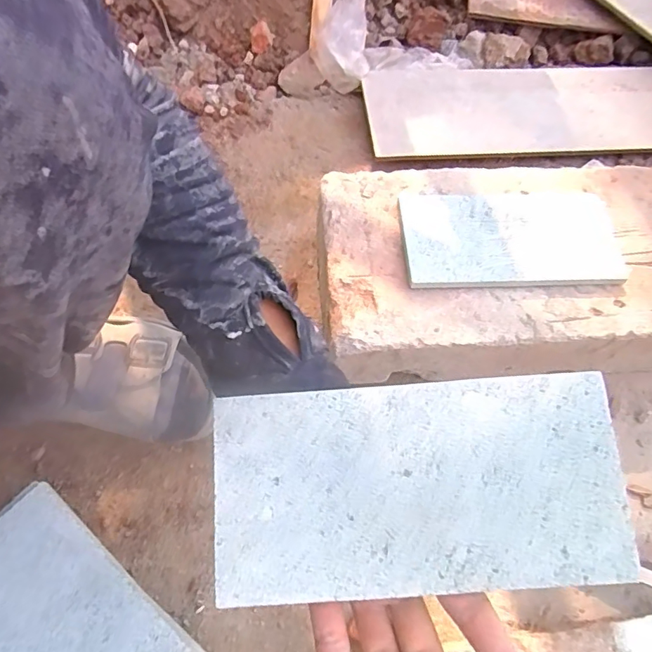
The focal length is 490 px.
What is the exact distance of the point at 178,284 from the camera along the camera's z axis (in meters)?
0.29

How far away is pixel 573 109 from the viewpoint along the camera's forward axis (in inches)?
27.14

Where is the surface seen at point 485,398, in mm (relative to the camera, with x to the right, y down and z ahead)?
(81, 37, 251)

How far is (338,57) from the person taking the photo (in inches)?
26.59

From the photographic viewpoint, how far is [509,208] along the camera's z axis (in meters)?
0.48

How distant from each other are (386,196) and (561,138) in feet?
1.08

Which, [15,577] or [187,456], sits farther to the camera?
[187,456]

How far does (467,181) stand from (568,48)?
476 mm

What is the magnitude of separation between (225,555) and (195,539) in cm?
21.7

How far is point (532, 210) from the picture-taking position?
0.48 metres

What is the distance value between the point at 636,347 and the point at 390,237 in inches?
9.86

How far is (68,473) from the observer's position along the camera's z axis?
0.45 m

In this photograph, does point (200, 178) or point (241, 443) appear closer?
point (241, 443)

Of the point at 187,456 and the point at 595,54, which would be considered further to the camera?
the point at 595,54

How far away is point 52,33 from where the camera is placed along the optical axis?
103 mm

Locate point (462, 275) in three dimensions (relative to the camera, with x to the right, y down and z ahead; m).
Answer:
(0.122, -0.045, 0.441)

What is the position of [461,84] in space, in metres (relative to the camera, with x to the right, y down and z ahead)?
(0.193, -0.343, 0.702)

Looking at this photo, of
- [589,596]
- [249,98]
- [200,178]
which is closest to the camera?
[200,178]

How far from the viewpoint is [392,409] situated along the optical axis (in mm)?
251

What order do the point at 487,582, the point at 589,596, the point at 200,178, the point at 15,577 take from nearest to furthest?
the point at 487,582 < the point at 200,178 < the point at 15,577 < the point at 589,596

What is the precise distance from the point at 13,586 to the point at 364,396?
30.4cm

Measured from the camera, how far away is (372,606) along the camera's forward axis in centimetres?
24.2

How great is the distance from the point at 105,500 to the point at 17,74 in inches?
16.82
